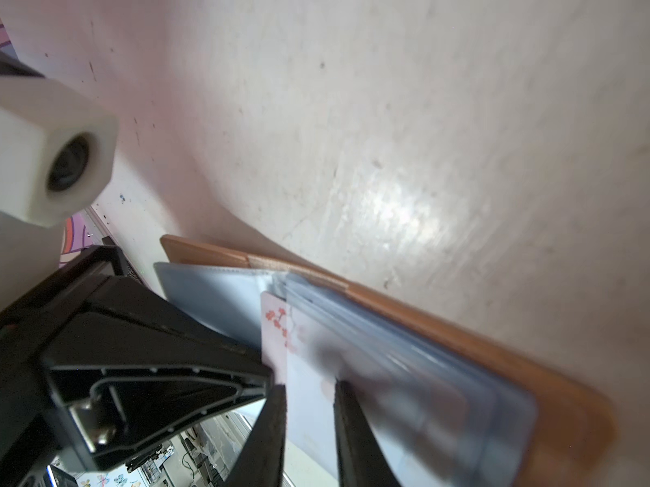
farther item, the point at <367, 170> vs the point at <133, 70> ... the point at <133, 70>
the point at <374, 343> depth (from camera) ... 83 mm
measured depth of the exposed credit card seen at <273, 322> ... 113 mm
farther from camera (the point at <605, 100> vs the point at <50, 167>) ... the point at <50, 167>
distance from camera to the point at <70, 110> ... 73 mm
